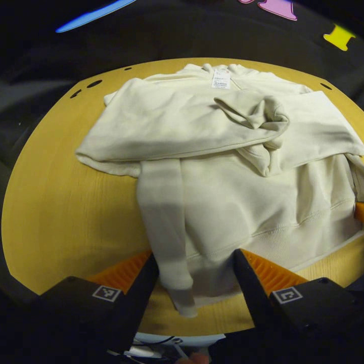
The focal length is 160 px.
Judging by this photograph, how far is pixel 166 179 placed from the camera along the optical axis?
16.3 centimetres

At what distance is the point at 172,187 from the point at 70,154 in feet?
0.67

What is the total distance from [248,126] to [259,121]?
0.01 m

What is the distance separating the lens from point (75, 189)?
0.624ft

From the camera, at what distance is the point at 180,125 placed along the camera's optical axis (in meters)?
0.21

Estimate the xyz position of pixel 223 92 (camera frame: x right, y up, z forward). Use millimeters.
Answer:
(76, 200, 266)

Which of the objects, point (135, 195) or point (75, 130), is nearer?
point (135, 195)

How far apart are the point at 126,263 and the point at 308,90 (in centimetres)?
52.8

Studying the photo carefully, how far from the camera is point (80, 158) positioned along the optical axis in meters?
0.20

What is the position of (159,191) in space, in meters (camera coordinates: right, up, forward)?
(-0.022, -0.010, 0.156)

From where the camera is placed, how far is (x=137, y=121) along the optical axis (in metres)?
0.22

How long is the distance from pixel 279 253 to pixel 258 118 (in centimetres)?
16.7

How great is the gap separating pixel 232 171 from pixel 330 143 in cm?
18.2

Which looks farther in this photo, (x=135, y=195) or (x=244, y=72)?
(x=244, y=72)

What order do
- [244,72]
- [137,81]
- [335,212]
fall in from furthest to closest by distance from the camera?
1. [244,72]
2. [137,81]
3. [335,212]

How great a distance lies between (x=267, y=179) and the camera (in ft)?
0.53

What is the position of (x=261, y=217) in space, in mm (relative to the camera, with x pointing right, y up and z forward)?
(78, -40, 142)

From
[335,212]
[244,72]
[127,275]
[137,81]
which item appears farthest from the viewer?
[244,72]

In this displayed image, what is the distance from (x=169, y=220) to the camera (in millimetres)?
140

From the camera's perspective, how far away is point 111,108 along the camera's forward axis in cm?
23.8

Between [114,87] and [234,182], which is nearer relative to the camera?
[234,182]

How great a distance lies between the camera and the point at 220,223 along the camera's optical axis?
139 mm

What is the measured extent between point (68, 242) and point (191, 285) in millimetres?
160
